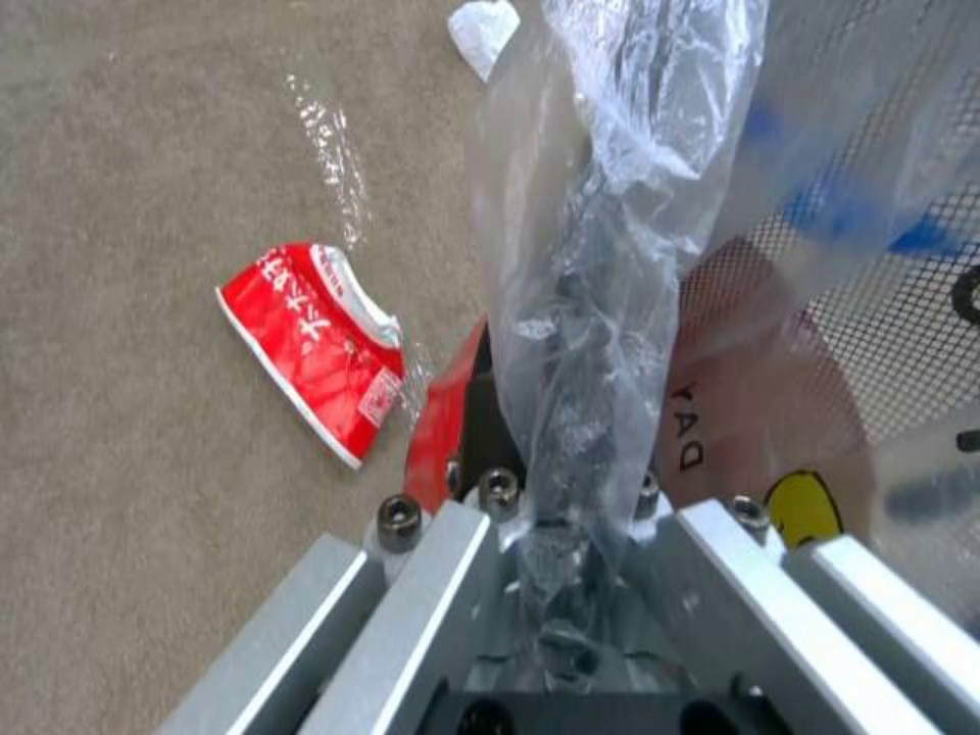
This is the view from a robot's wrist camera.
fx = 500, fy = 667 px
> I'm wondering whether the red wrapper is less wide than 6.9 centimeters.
no
